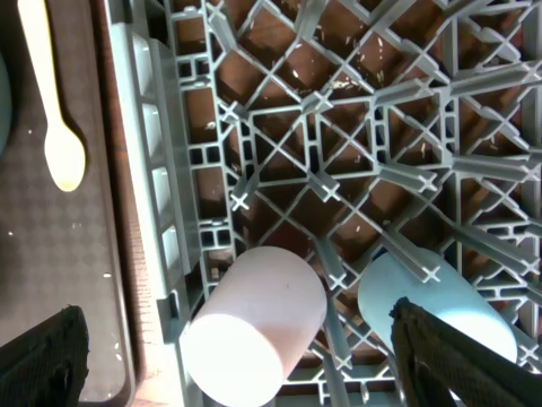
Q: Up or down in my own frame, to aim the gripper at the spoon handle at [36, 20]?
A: Up.
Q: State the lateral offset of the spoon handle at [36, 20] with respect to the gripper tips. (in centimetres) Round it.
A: Left 16 centimetres.
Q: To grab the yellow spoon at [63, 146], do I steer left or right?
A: Left.
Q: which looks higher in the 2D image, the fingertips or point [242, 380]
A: The fingertips.
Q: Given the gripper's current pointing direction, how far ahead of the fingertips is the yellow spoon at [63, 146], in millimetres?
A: 225 millimetres.
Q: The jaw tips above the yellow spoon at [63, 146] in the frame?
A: No.
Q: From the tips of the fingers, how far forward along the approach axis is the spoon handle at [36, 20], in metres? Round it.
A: 0.25 metres.
